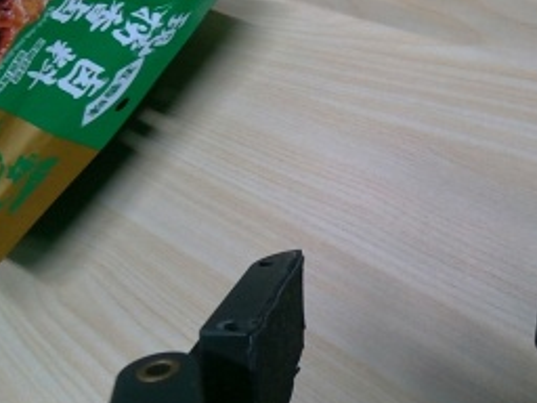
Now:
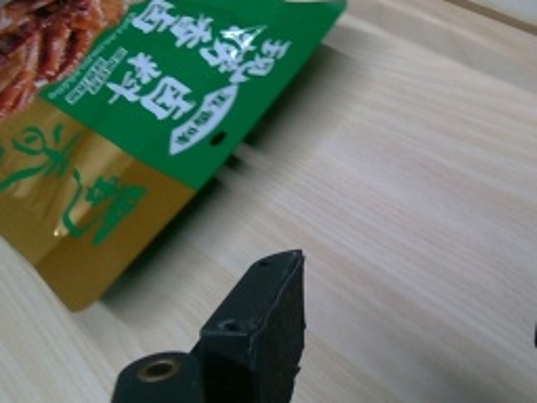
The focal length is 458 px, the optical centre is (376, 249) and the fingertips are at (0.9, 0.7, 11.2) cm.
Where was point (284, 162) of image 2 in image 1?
[191, 124]
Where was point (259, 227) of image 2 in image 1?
[166, 183]
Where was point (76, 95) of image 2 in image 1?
[0, 86]
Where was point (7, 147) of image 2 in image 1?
out of view
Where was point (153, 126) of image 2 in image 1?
[69, 104]
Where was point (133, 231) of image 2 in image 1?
[43, 195]
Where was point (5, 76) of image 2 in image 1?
out of view
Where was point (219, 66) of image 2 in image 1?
[130, 44]
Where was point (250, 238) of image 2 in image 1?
[159, 193]
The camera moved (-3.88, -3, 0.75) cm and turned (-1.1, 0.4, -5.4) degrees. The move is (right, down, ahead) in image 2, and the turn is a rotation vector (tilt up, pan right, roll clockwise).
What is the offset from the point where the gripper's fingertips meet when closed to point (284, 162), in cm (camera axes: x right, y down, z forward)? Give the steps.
Match in image 1: (191, 124)
Lens distortion: small
Corrected for the turn = (191, 124) rotated by (1.1, -0.4, 5.4) degrees = (199, 97)
Disparity in x = 199 - 284 = -85 px
Pixels from centre = 199 - 376 = -177 px
Depth = (focal length * move right - pixels from centre * move ahead) / disparity = (458 * (-3.88) - (-177) * 0.75) / (-85) = (-1777.04 - (-132.75)) / (-85) = -1644.29 / (-85) = 19.3 cm
Right of the camera = (x - centre x) * depth / focal length = (284 - 376) * 19.3 / 458 = -3.9 cm
Down from the camera = (y - centre y) * depth / focal length = (162 - 249) * 19.3 / 458 = -3.7 cm
Offset = (right, down, depth) - fingertips = (-3.9, -3.7, 19.3) - (0.9, 0.7, 11.2) = (-4.8, -4.4, 8.1) cm
Is that point where the fingertips would close? no
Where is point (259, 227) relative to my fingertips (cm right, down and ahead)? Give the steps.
Match in image 1: (166, 183)
Lens distortion: small
Corrected for the turn = (166, 183) rotated by (1.1, -0.4, 5.4) degrees = (169, 154)
Disparity in x = 169 - 259 = -90 px
Pixels from centre = 169 - 376 = -207 px
Depth = (focal length * move right - pixels from centre * move ahead) / disparity = (458 * (-3.88) - (-207) * 0.75) / (-90) = (-1777.04 - (-155.25)) / (-90) = -1621.79 / (-90) = 18.0 cm
Right of the camera = (x - centre x) * depth / focal length = (259 - 376) * 18.0 / 458 = -4.6 cm
Down from the camera = (y - centre y) * depth / focal length = (227 - 249) * 18.0 / 458 = -0.9 cm
Offset = (right, down, depth) - fingertips = (-4.6, -0.9, 18.0) - (0.9, 0.7, 11.2) = (-5.5, -1.6, 6.8) cm
Is that point where the fingertips would close? no
